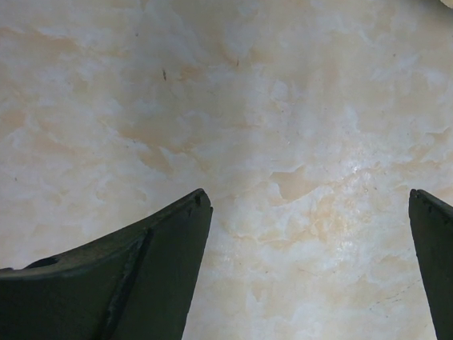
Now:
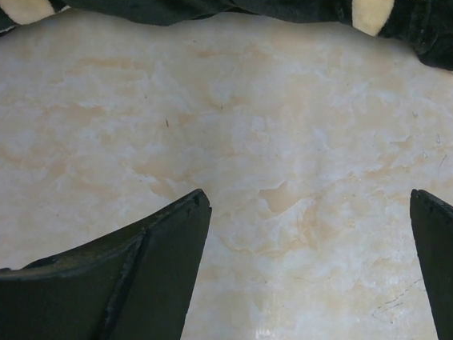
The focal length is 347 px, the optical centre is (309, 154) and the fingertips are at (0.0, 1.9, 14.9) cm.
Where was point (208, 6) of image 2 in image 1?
out of view
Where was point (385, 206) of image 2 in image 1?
[405, 203]
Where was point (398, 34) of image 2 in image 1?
out of view
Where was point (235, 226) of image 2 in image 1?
[240, 211]
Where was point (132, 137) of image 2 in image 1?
[116, 88]
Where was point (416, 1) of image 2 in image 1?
out of view
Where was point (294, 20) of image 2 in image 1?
out of view
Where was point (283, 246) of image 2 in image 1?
[291, 236]
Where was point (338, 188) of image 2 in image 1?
[360, 178]
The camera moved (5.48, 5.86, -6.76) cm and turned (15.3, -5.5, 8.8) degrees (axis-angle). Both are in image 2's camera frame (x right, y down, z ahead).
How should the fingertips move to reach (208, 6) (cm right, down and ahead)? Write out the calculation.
Same point in image 1: out of view, so can't triangulate
Depth ~ 30.4 cm
Right of the camera = (x - centre x) * depth / focal length = (208 - 309) * 30.4 / 347 = -8.8 cm
Down from the camera = (y - centre y) * depth / focal length = (6 - 154) * 30.4 / 347 = -13.0 cm
From the fingertips = (right, down, depth) - fingertips = (-8.8, -13.0, 30.4) - (0.0, 1.9, 14.9) = (-8.8, -14.9, 15.5) cm
Between the fingers? no
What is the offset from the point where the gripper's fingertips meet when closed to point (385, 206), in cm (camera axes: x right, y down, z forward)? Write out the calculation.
Same point in image 1: (405, 203)
Lens distortion: small
With the camera's turn undone = (405, 203) rotated by (-15.3, 5.5, -8.8) degrees = (465, 287)
Shift in y = 287 - 206 = 81 px
Pixels from centre = 287 - 154 = 133 px
Depth = (focal length * move down - pixels from centre * move ahead) / shift = (347 * 5.86 - 133 * (-6.76)) / 81 = (2033.42 - (-899.08)) / 81 = 2932.5 / 81 = 36.2 cm
Right of the camera = (x - centre x) * depth / focal length = (385 - 309) * 36.2 / 347 = 7.9 cm
Down from the camera = (y - centre y) * depth / focal length = (206 - 154) * 36.2 / 347 = 5.4 cm
From the fingertips = (right, down, depth) - fingertips = (7.9, 5.4, 36.2) - (0.0, 1.9, 14.9) = (7.9, 3.5, 21.3) cm
Between the fingers? no
